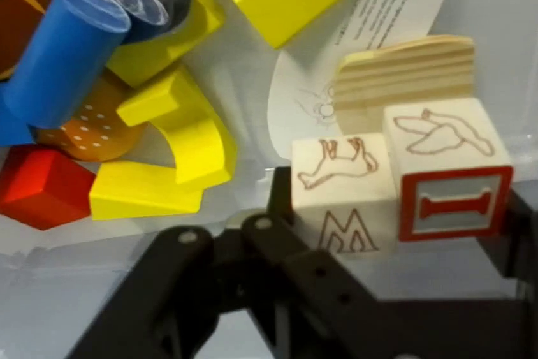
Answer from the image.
Sorting objects by depth in ascending order, with depth measured from the camera, which comes first, the animal cube at column 452, row 168 or the striped wooden block at column 415, row 71?
The animal cube.

Which way do you tap the yellow arch block at column 169, row 103, left or right in this view, to close the gap between it and the animal cube at column 452, row 168?
Right.

If a sheet were pulled sideways across the picture so it covered the yellow arch block at column 169, row 103 before the striped wooden block at column 415, row 71, which side would it come from, right or left?
Left.

Pulled directly away from the camera, would the striped wooden block at column 415, row 71 lead the way ahead of the animal cube at column 452, row 168?
Yes.

